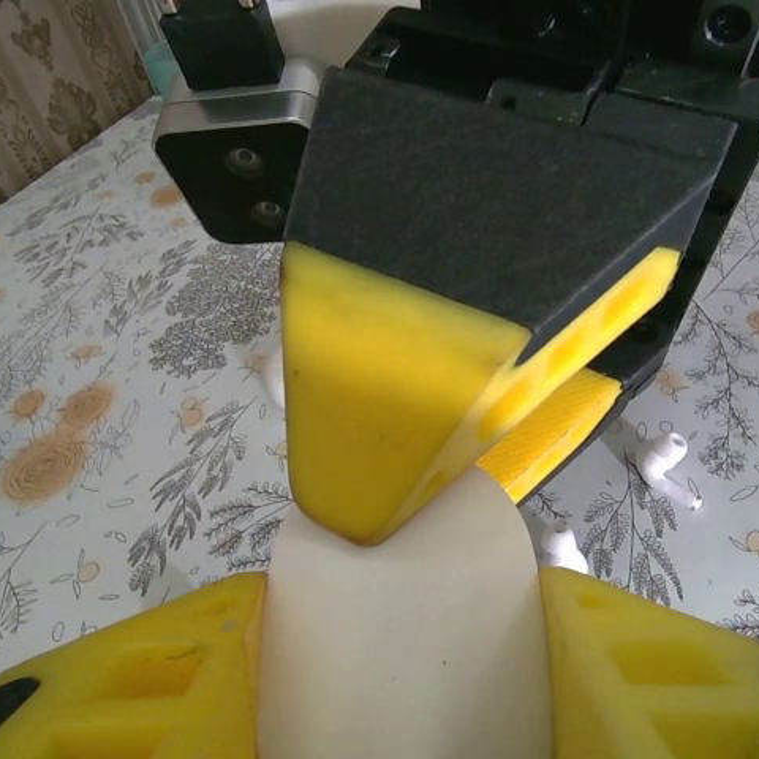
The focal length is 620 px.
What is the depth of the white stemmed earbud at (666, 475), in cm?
24.4
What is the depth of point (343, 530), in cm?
8.7
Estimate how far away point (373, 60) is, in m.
0.104
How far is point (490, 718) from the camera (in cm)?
7.3
